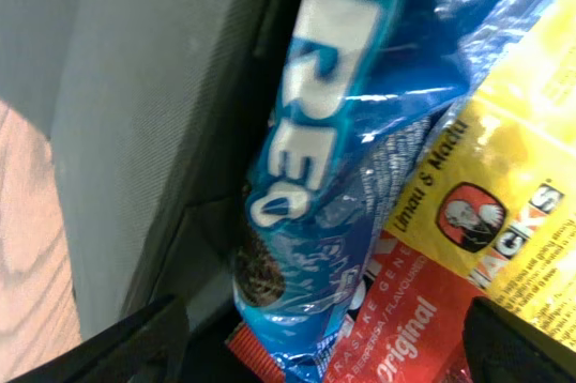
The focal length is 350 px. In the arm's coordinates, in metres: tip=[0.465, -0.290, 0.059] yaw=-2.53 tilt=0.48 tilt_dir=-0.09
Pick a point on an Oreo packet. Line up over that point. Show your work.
Oreo packet: at (376, 74)
Going straight down, the gripper lands at: (326, 306)
Gap right in the image ≈ 0.018 m
Gap up in the image ≈ 0.058 m
Image right, in the arm's axes = (cos(yaw), sin(yaw)) = (cos(-2.53), sin(-2.53)) = (-0.819, -0.574)
Image up, in the arm's axes = (-sin(yaw), cos(yaw)) = (0.574, -0.819)
Move = gap right * image right + gap up * image up = 0.018 * (-0.819, -0.574) + 0.058 * (0.574, -0.819) = (0.019, -0.058) m
Goal = tip + move = (0.465, -0.290) + (0.019, -0.058) = (0.484, -0.348) m
Length of the move = sqrt(0.019^2 + (-0.058)^2) = 0.061 m
Lined up before the move (within 0.02 m)? 0.061 >= 0.02, so no
